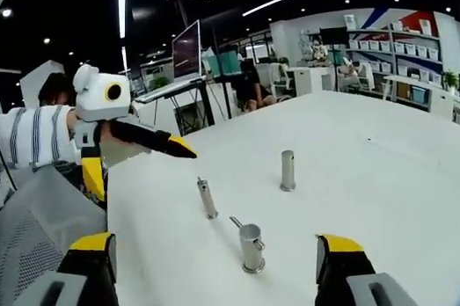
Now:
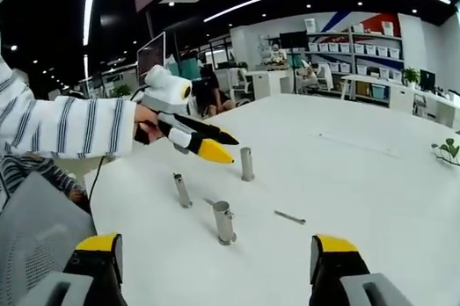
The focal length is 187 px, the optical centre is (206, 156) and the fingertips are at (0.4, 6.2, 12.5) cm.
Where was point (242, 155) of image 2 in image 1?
[283, 159]
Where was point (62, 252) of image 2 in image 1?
[64, 250]
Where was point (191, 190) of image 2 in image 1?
[219, 198]
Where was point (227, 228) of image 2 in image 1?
[254, 256]
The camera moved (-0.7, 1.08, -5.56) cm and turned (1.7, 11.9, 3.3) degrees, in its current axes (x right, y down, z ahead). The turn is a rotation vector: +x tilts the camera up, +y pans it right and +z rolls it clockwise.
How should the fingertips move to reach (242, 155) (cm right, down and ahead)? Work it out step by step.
Same point in image 1: (283, 159)
Lens distortion: small
Without the rotation = (283, 159) rotated by (-1.7, -11.9, -3.3) degrees = (241, 161)
Disparity in y = 161 − 155 = 6 px, too small to triangulate
Depth ≈ 33.6 cm
Right of the camera = (x − centre x) × depth / focal length = (242 − 206) × 33.6 / 187 = 6.5 cm
Down from the camera = (y − centre y) × depth / focal length = (155 − 156) × 33.6 / 187 = -0.2 cm
Offset = (right, down, depth) − fingertips = (6.5, -0.2, 33.6) − (0.4, 6.2, 12.5) = (6.1, -6.4, 21.1) cm
Between the fingers? no
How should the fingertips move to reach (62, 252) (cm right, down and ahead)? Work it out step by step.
Same point in image 1: (64, 250)
Lens distortion: large, but it mostly cancels out here
Without the rotation = (64, 250) rotated by (-1.7, -11.9, -3.3) degrees = (-6, 290)
Disparity in x = -6 − 62 = -68 px
Pixels from centre = -6 − 206 = -212 px
Depth = (focal length × move right − pixels from centre × move ahead) / disparity = (187 × (-0.7) − (-212) × (-5.56)) / (-68) = (-130.9 − 1178.72) / (-68) = -1309.62 / (-68) = 19.3 cm
Right of the camera ≈ -22.1 cm
Down from the camera ≈ 14.9 cm
Offset = (right, down, depth) − fingertips = (-22.1, 14.9, 19.3) − (0.4, 6.2, 12.5) = (-22.5, 8.7, 6.8) cm
Between the fingers? no
